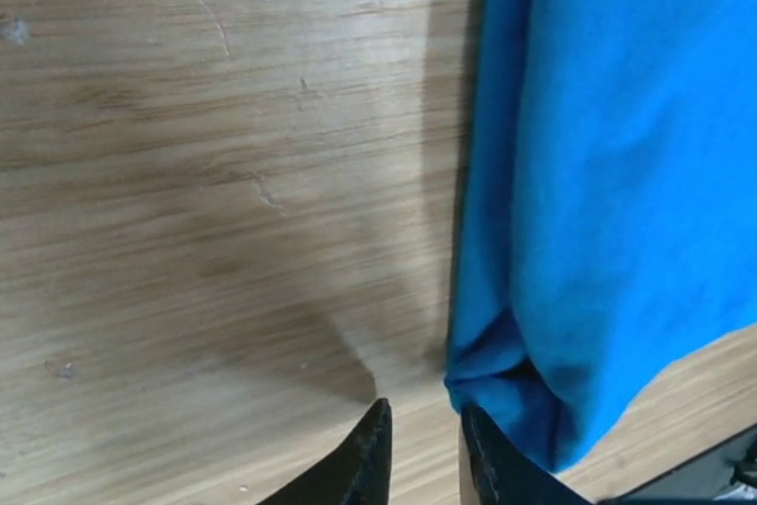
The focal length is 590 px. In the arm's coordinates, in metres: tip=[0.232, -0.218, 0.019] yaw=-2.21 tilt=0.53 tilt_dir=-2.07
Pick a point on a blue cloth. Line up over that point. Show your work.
Blue cloth: pixel (696, 164)
Going straight down, the gripper lands at: (409, 387)
Offset right in the picture: about 0.066 m
Offset up in the picture: about 0.054 m
Picture right, in the arm's axes = (cos(yaw), sin(yaw)) = (cos(-2.21), sin(-2.21)) = (-0.597, -0.803)
Picture up, in the arm's axes = (-sin(yaw), cos(yaw)) = (0.803, -0.597)
Move = offset right * picture right + offset up * picture up = 0.066 * (-0.597, -0.803) + 0.054 * (0.803, -0.597) = (0.004, -0.085) m
Target = tip + move = (0.232, -0.218) + (0.004, -0.085) = (0.236, -0.303) m
Length of the move = sqrt(0.004^2 + (-0.085)^2) = 0.085 m
Already lined up (within 0.02 m)? 0.085 >= 0.02, so no
